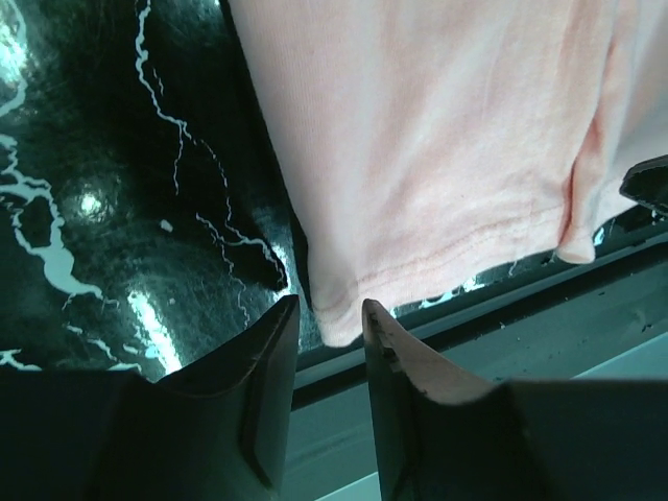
end effector lateral offset to the pink cloth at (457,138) ... right by 4cm
the pink cloth offset from the fingertips along pointing direction ... 4cm
